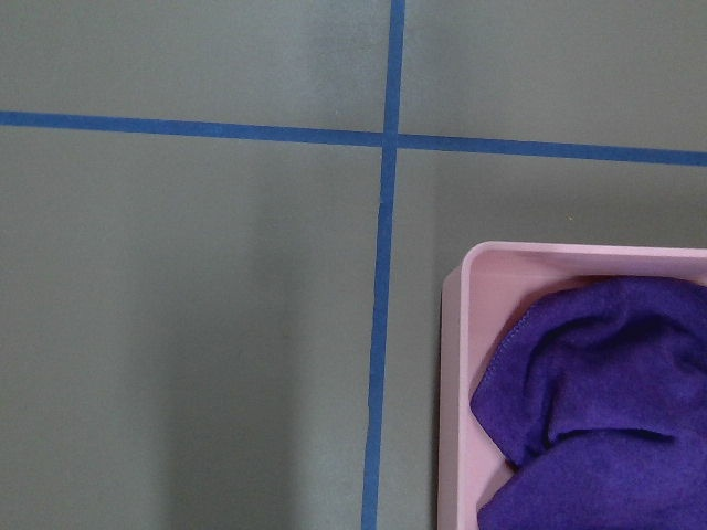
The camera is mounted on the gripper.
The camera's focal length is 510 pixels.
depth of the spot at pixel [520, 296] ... 34 cm
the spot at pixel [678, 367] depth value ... 30 cm
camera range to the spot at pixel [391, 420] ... 34 cm
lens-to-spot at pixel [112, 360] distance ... 34 cm
